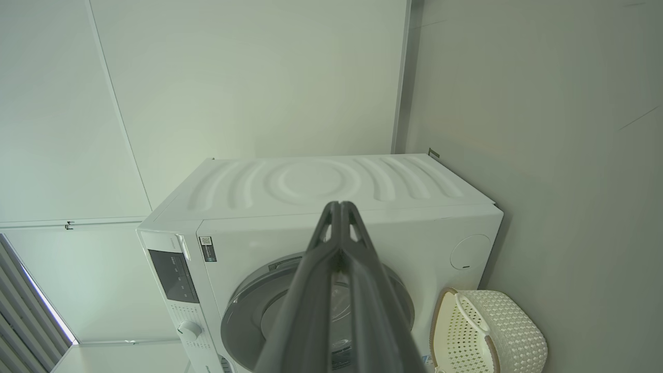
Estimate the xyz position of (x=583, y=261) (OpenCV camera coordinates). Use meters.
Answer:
(0.436, 0.095, 0.416)

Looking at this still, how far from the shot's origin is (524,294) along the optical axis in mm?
532

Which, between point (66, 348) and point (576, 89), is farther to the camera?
point (66, 348)

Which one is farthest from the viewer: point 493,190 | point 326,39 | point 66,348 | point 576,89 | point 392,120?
point 66,348

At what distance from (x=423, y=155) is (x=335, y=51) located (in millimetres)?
522

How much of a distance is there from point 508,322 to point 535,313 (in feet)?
0.187

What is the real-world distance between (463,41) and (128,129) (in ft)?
4.076

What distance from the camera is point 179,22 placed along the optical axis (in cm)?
86.1

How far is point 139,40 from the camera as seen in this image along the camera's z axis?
869 mm

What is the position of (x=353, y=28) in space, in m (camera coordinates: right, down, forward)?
(0.085, -0.672, 0.942)

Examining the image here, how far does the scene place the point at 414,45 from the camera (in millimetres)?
1028

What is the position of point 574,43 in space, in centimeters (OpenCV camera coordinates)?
(43.4, -29.1, 42.2)

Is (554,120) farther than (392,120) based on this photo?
No

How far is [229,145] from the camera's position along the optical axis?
1.060m

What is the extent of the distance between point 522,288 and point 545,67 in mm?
459

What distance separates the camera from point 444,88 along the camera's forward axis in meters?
0.829

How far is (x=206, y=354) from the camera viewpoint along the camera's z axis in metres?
0.626

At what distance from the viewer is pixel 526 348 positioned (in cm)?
49.9

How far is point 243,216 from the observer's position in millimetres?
555

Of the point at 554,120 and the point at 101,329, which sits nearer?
the point at 554,120

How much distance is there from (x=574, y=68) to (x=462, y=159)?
342 mm

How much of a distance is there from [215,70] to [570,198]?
111.6 cm

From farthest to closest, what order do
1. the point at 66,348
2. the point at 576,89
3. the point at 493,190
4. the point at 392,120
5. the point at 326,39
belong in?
the point at 66,348 > the point at 392,120 > the point at 326,39 > the point at 493,190 > the point at 576,89
